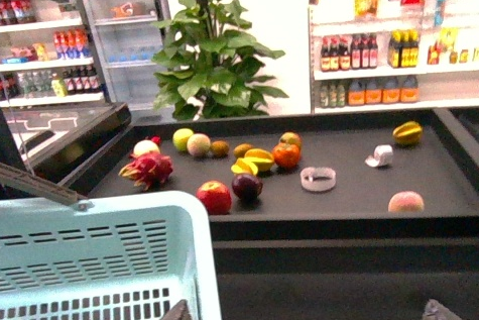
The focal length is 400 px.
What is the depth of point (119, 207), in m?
0.437
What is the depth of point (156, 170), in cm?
118.5
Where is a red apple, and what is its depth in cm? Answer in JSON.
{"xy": [213, 194], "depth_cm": 101.5}
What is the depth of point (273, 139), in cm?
143.0
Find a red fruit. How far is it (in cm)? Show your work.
Location: (150, 169)
Edges: (127, 177), (170, 162)
Span in the image = √((170 − 127)² + (177 − 162)²) = 46 px
Real span ≈ 13.3 cm
Distance = focal length × real span ÷ span in the image = 400 × 13.3 ÷ 46 = 115.7 cm
